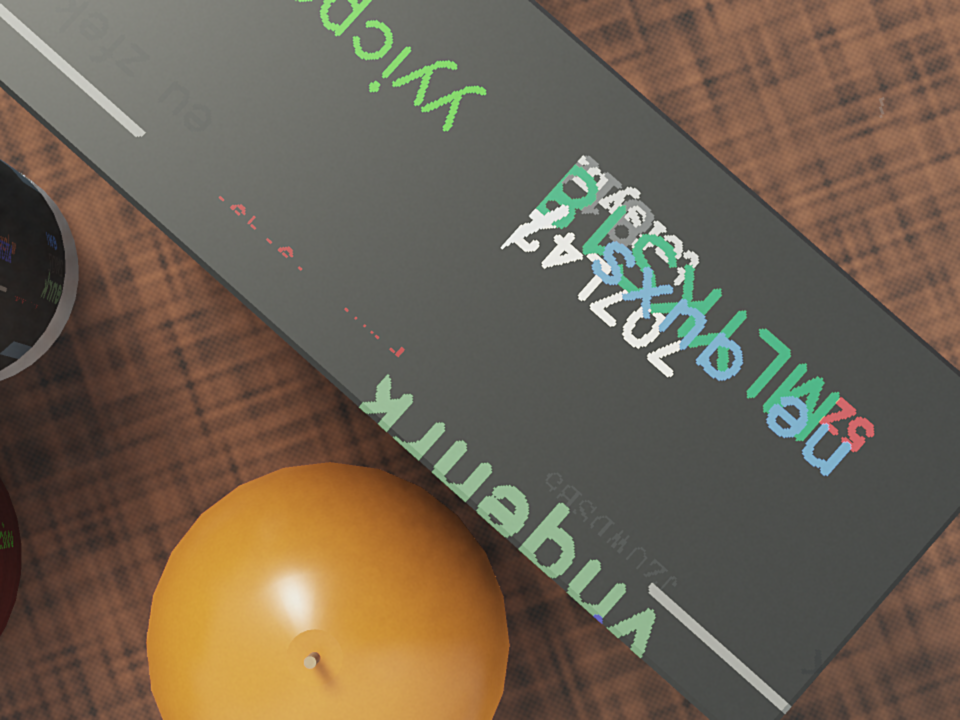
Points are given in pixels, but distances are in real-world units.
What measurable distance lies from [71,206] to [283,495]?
0.112 meters

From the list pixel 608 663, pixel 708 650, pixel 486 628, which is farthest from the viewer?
pixel 608 663

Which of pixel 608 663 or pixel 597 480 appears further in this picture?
pixel 608 663

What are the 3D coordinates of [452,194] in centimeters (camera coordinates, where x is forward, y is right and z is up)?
(25.1, -0.4, 2.3)

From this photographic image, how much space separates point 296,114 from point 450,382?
42 millimetres

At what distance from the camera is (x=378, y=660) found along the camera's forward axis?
38.6cm

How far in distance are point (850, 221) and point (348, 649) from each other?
17.5 centimetres

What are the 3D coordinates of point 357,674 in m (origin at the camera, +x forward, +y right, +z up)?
(0.385, -0.026, -0.066)

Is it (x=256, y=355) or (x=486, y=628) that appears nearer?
(x=486, y=628)

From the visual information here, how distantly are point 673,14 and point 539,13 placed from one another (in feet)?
0.739

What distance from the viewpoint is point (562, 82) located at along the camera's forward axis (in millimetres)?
252

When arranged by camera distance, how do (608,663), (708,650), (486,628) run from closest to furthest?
1. (708,650)
2. (486,628)
3. (608,663)

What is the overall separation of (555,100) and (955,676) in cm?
26.0

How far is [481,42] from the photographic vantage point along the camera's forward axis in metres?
0.252

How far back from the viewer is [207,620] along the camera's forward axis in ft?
1.283

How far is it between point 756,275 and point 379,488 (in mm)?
173

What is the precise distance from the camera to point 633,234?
0.250 metres

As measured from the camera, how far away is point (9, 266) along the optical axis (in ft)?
1.313

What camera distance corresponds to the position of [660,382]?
24.9 cm

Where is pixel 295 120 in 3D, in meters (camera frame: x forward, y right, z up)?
(0.252, -0.025, 0.033)

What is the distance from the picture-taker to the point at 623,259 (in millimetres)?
250

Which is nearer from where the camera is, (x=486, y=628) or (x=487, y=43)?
(x=487, y=43)

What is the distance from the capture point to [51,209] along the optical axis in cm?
45.2
